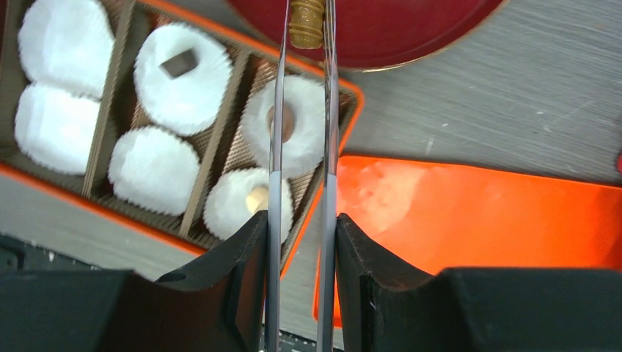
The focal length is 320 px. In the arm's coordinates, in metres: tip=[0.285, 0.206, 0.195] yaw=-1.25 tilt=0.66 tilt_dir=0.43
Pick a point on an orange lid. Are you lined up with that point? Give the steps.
Orange lid: at (477, 213)
Where the gripper would land if it went straight down: (317, 163)
Gap right in the image: about 0.165 m
Gap up in the image: about -0.055 m
Image right, in the arm's axes = (cos(yaw), sin(yaw)) = (cos(-1.25), sin(-1.25)) = (0.315, -0.949)
Image up, in the arm's axes = (-sin(yaw), cos(yaw)) = (0.949, 0.315)
Move = gap right * image right + gap up * image up = 0.165 * (0.315, -0.949) + (-0.055) * (0.949, 0.315) = (0.000, -0.174) m
Goal = tip + move = (0.285, 0.206) + (0.000, -0.174) = (0.285, 0.032) m
Length of the move = sqrt(0.000^2 + (-0.174)^2) = 0.174 m
Lined up (within 0.02 m)? 0.174 >= 0.02, so no
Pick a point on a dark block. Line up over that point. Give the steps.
Dark block: at (180, 64)
Where the gripper would land if it went straight down: (317, 163)
Gap right in the image: about -0.124 m
Gap up in the image: about 0.090 m
Image right, in the arm's axes = (cos(yaw), sin(yaw)) = (cos(-1.25), sin(-1.25)) = (0.315, -0.949)
Image up, in the arm's axes = (-sin(yaw), cos(yaw)) = (0.949, 0.315)
Move = gap right * image right + gap up * image up = -0.124 * (0.315, -0.949) + 0.090 * (0.949, 0.315) = (0.046, 0.146) m
Goal = tip + move = (0.285, 0.206) + (0.046, 0.146) = (0.331, 0.352) m
Length of the move = sqrt(0.046^2 + 0.146^2) = 0.153 m
Lined up already (within 0.02 m)? 0.153 >= 0.02, so no
